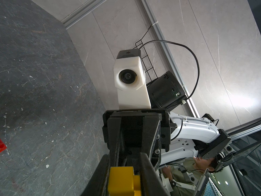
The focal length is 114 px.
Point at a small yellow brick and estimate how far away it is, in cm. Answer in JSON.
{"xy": [123, 185], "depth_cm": 6.9}
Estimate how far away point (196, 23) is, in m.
0.628
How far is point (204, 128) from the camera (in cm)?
34.3
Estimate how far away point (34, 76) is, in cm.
32.8
